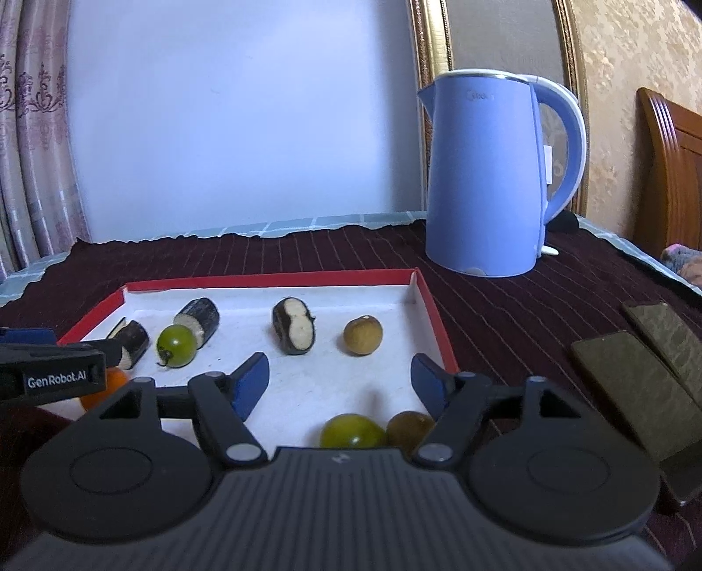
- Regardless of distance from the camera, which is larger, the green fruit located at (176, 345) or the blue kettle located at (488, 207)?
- the blue kettle
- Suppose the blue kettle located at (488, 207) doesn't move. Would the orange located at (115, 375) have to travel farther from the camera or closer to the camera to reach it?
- farther
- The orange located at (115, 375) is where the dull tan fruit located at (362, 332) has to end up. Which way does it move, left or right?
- left
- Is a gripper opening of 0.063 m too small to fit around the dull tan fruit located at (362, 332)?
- no
